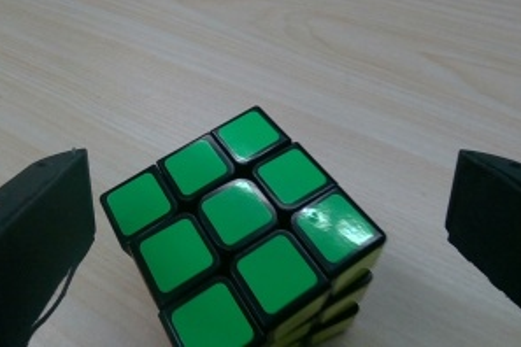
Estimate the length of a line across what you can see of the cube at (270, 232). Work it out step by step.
Real span ≈ 5.4 cm
Edges: (154, 298), (344, 192)
Apparent span = sqrt((344 - 154)^2 + (298 - 192)^2) = 218 px
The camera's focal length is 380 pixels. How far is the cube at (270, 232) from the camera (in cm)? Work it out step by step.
Distance = focal length * real span / apparent span = 380 * 5.4 / 218 = 9.4 cm
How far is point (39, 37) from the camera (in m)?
0.243
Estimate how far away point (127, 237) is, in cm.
9.8
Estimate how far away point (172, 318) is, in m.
0.087
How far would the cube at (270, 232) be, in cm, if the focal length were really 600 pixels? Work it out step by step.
Distance = focal length * real span / apparent span = 600 * 5.4 / 218 = 14.9 cm
